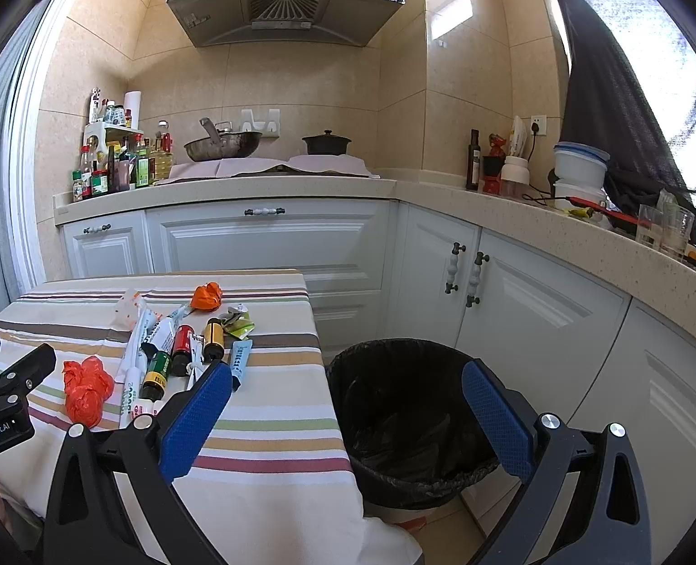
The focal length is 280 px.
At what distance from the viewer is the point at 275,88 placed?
3.532 ft

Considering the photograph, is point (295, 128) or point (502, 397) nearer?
point (502, 397)

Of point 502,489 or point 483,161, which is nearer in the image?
point 502,489

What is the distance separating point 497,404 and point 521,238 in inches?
15.58

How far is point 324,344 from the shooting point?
1.018 m

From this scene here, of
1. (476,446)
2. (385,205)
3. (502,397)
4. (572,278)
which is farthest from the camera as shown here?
(385,205)

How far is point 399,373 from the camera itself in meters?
0.454

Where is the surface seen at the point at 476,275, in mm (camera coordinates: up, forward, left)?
(14, 509, -253)

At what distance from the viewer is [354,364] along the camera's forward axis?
42.1 cm

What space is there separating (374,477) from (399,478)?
0.190 m

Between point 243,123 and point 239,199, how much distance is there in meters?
0.588

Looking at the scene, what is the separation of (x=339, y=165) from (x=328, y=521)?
0.915 metres

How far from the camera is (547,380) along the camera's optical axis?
35.2 cm

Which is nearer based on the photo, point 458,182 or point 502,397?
point 502,397

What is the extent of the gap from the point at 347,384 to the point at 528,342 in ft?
1.042

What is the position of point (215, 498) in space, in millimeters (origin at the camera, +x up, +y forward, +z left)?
(-146, 131, 90)

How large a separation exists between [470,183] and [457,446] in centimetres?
88.0

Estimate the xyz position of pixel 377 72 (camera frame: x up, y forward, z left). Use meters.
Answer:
(1.093, 1.145, -0.154)

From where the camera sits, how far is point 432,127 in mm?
856

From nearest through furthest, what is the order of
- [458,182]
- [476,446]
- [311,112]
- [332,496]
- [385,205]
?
[332,496], [476,446], [385,205], [458,182], [311,112]

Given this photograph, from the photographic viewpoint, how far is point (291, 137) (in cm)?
119.3

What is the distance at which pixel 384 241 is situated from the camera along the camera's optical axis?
909 millimetres

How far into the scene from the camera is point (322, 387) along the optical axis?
0.831ft
